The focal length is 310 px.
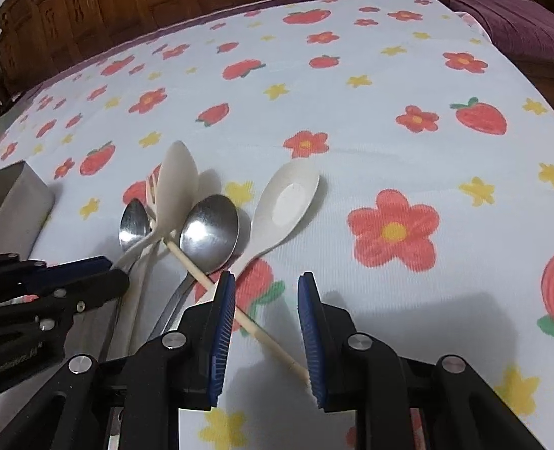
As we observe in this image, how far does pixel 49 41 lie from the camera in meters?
1.118

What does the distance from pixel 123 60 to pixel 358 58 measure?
48.6cm

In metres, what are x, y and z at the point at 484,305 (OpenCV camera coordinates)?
(0.109, 0.044, 0.133)

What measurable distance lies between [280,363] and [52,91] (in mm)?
824

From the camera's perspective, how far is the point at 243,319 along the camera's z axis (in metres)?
0.159

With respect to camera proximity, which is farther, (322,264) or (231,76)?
(231,76)

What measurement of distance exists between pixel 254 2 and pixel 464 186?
45.64 inches

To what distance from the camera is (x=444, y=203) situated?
17.4cm

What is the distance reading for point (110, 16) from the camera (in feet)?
3.412

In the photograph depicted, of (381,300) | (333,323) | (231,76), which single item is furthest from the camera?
(231,76)

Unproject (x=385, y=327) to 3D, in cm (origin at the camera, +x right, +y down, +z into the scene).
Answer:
(5.4, 5.1, 14.2)

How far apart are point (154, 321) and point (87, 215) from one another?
0.457 feet

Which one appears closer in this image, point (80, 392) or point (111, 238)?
point (80, 392)

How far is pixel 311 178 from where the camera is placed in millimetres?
196

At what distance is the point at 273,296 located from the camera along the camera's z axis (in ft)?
0.545

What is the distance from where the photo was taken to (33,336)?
0.086 metres

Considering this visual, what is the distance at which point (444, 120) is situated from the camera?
0.216 metres

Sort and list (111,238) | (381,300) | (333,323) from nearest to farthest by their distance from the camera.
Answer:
1. (333,323)
2. (381,300)
3. (111,238)

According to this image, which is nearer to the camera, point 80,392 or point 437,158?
point 80,392

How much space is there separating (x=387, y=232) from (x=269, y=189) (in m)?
0.080

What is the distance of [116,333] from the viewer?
0.552ft

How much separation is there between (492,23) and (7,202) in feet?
3.048

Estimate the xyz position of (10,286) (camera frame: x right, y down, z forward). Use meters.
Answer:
(-0.144, 0.036, 0.121)
